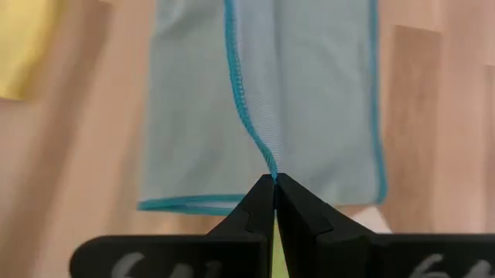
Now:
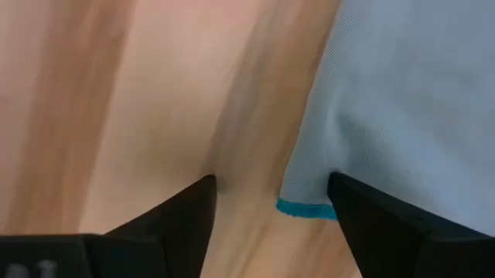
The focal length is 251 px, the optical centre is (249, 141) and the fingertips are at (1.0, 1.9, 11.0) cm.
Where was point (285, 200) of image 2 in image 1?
[149, 200]
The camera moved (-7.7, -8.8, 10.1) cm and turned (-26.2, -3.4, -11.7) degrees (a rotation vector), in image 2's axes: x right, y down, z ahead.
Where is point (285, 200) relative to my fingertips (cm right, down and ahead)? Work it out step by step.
Same point in image 1: (149, 200)
Lens distortion: small
Corrected for the turn = (149, 200) rotated by (26.2, 3.4, 11.7) degrees = (167, 64)
Parallax in y = 64 - 200 = -136 px
Pixels from centre = 64 - 141 = -77 px
Depth = (focal length * move down - pixels from centre * move ahead) / parallax = (251 * (-8.8) - (-77) * 10.1) / (-136) = (-2208.8 - (-777.7)) / (-136) = -1431.1 / (-136) = 10.5 cm
Right of the camera = (x - centre x) * depth / focal length = (285 - 249) * 10.5 / 251 = 1.5 cm
Down from the camera = (y - centre y) * depth / focal length = (200 - 141) * 10.5 / 251 = 2.5 cm
Offset = (right, down, depth) - fingertips = (1.5, 2.5, 10.5) - (1.0, 1.9, 11.0) = (0.5, 0.6, -0.5) cm
Between the fingers? yes
